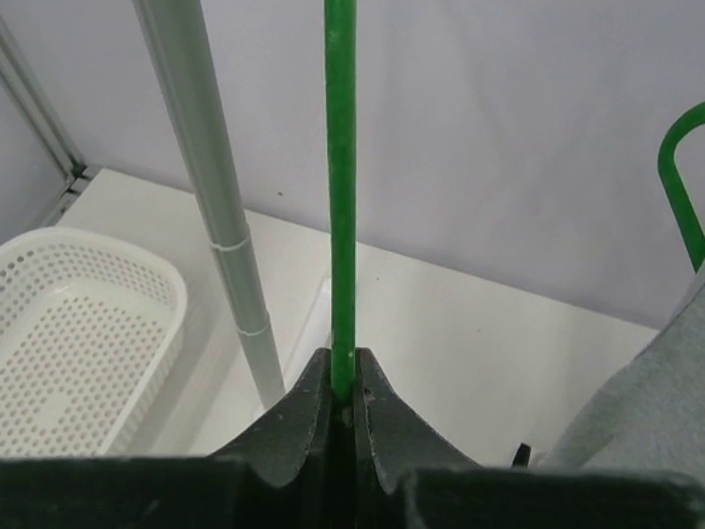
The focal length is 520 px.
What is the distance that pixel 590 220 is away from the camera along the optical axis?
54.4 cm

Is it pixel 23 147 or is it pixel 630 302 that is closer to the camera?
pixel 630 302

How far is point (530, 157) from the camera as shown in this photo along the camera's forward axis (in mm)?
508

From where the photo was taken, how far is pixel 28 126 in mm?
703

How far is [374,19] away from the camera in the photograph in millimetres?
450

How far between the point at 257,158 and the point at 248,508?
64.1 centimetres

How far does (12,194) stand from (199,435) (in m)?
0.440

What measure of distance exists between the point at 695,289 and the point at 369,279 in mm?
439

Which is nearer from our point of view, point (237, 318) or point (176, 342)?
point (237, 318)

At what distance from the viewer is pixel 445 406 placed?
572 mm

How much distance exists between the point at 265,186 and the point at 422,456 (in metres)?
0.638

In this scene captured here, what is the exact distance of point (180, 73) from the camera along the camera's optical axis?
0.565 feet

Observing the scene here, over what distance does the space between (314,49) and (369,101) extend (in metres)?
0.070

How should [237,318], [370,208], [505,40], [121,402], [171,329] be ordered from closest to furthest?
[237,318] < [505,40] < [171,329] < [121,402] < [370,208]

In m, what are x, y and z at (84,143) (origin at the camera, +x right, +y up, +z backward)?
(-0.382, 0.171, -0.746)

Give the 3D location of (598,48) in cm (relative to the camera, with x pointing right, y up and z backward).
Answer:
(19.1, 16.7, -40.4)

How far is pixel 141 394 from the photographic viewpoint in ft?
1.595

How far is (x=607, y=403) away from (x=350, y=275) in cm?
25.9

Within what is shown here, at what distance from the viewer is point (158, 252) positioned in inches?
26.90

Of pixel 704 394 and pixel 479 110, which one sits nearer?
pixel 704 394

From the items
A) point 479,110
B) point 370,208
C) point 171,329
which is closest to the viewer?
point 479,110

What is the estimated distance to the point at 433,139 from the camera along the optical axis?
53.0cm

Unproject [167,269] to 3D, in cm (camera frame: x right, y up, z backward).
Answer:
(-20.0, -0.6, -56.4)
